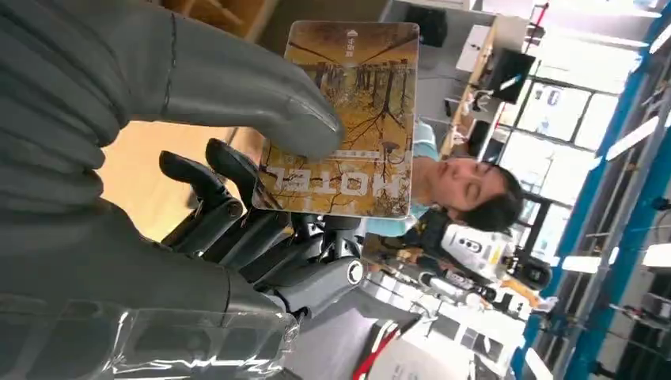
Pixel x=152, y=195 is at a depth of 0.5 m.
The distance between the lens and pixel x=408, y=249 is 2.1 m.
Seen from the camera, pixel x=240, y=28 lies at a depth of 0.4 m.
